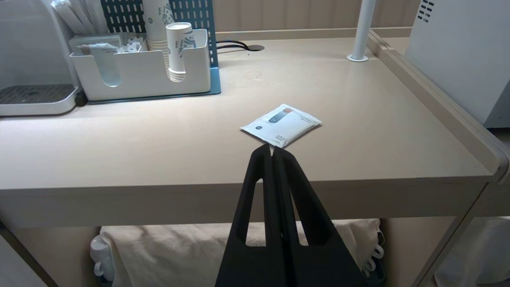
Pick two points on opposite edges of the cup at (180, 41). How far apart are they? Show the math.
Actual span ≈ 10.0 cm
Opposite edges: (179, 22), (184, 72)
Apparent span = √((184 − 179)² + (72 − 22)²) = 50 px
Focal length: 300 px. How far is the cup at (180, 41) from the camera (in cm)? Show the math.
Distance from the camera = focal length × actual span ÷ apparent span = 300 × 10.0 ÷ 50 = 60.0 cm
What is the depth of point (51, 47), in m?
0.629
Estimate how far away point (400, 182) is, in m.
0.456
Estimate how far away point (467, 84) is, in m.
0.552
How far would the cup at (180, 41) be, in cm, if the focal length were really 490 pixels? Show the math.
Distance from the camera = focal length × actual span ÷ apparent span = 490 × 10.0 ÷ 50 = 98.0 cm
